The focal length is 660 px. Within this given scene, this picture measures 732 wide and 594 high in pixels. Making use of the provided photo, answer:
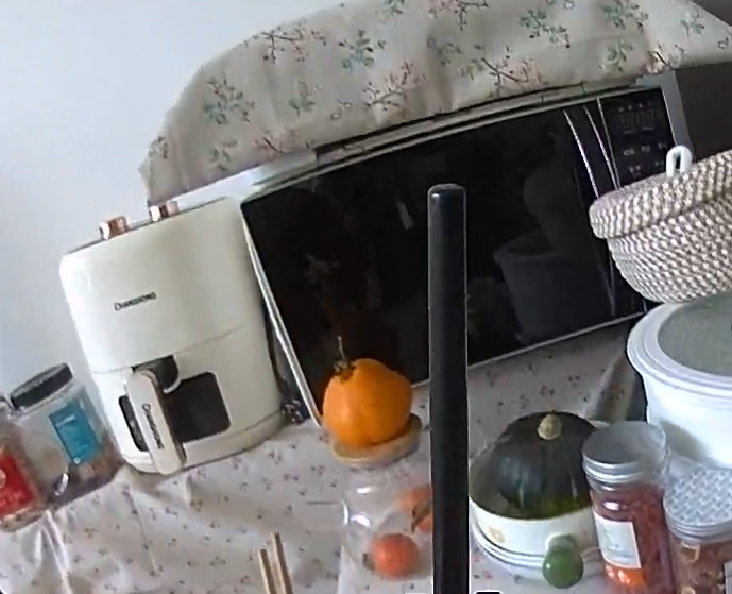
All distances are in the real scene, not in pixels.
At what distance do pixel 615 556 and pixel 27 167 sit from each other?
3.122 ft

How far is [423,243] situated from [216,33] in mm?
505

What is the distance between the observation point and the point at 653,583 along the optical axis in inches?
15.55

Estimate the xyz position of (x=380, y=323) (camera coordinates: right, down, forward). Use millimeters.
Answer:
(15, 27, 668)

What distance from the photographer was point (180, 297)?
28.20 inches

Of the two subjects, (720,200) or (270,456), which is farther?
(270,456)

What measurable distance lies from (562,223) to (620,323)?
0.502ft

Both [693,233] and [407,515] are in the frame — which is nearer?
[693,233]

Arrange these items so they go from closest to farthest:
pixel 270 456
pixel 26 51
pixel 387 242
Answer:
pixel 387 242, pixel 270 456, pixel 26 51

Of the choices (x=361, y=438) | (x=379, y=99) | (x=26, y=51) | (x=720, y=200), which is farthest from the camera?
(x=26, y=51)

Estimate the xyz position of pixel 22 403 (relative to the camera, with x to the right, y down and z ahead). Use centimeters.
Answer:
(-44.5, 11.1, 75.6)

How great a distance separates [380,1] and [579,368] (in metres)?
0.453

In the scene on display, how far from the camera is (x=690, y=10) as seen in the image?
0.546 m

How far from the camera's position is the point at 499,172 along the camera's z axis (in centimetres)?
63.5

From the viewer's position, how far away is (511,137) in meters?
0.624

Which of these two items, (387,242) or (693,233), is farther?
(387,242)

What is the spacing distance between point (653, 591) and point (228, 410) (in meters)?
0.509

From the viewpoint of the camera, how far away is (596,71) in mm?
587

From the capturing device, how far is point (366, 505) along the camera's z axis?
565 mm

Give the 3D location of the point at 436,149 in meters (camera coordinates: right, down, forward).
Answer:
(0.064, -0.145, 0.626)

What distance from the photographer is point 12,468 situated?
736 mm

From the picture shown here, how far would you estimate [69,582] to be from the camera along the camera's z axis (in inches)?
28.79

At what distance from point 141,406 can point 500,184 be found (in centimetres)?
43.5
